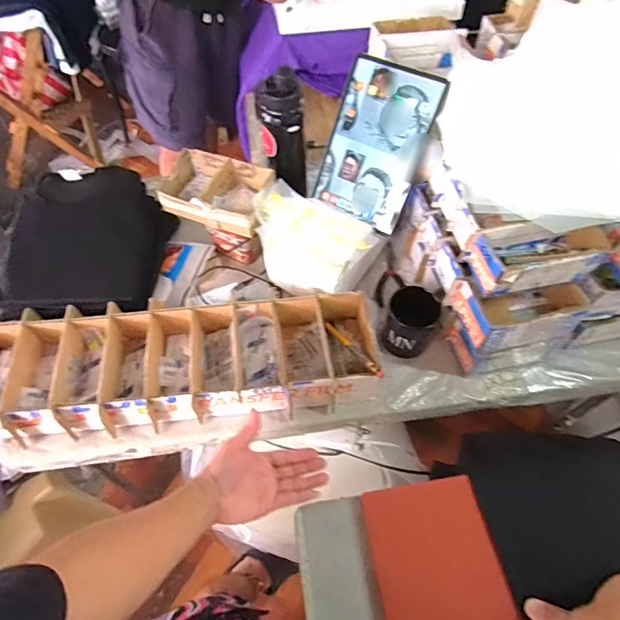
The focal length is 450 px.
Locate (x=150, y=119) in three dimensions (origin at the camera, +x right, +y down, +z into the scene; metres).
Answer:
(-0.470, -0.561, 1.312)

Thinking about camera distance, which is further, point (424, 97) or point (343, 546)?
point (424, 97)

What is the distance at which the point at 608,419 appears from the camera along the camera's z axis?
1.084 m

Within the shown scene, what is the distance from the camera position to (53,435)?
2.198ft

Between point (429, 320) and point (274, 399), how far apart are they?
0.859 ft

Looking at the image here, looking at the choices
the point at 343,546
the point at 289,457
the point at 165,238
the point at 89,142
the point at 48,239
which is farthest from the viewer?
the point at 89,142

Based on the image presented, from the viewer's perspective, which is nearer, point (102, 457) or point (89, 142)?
point (102, 457)

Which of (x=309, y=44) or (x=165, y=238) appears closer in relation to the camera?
(x=165, y=238)

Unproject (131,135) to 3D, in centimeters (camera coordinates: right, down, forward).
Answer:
(-89.1, -87.0, 221.9)

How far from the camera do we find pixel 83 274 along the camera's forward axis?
2.461 ft

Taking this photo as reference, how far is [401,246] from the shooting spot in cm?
85.1

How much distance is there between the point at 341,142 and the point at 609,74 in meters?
0.398

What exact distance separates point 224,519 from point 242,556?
0.758 metres

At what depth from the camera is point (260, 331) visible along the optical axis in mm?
754

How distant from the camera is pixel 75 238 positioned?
760mm

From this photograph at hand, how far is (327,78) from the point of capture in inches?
48.53

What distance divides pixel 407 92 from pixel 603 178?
1.019ft

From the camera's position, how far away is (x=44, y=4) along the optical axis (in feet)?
4.259

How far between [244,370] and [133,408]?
0.169 meters

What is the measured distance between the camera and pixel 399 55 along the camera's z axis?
83.5 centimetres

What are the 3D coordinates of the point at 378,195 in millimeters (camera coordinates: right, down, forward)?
(115, -191, 746)

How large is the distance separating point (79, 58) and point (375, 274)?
129.7cm

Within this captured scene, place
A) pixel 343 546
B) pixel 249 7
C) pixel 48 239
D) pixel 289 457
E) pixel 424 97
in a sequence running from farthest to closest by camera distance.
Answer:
1. pixel 249 7
2. pixel 48 239
3. pixel 424 97
4. pixel 289 457
5. pixel 343 546
